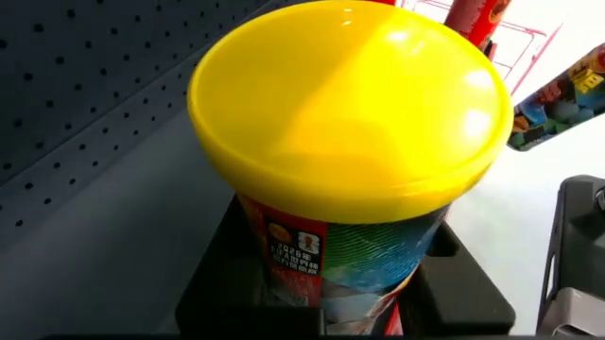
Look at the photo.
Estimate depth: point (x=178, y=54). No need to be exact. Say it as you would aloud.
thirty-three centimetres

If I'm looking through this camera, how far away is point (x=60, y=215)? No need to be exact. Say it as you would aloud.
twenty-eight centimetres

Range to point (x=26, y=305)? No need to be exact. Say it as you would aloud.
twenty-four centimetres

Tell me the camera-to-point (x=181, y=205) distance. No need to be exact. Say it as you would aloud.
twenty-nine centimetres

